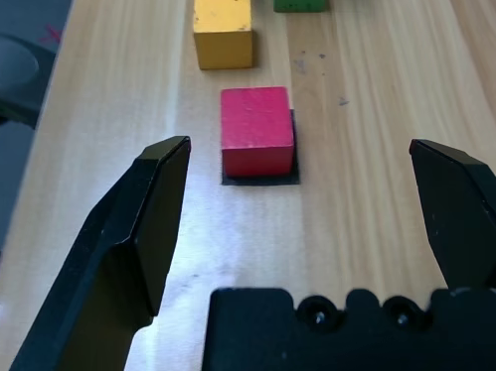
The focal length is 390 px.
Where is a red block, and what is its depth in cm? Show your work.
Pixel: (256, 129)
Endpoints: (254, 88), (259, 176)
Apparent span = √((259 - 254)² + (176 - 88)²) = 88 px
Actual span ≈ 5.4 cm
Distance = focal length · actual span / apparent span = 390 · 5.4 / 88 = 23.9 cm
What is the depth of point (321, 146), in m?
0.257
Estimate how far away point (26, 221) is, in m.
0.227
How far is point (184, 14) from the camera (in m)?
0.314
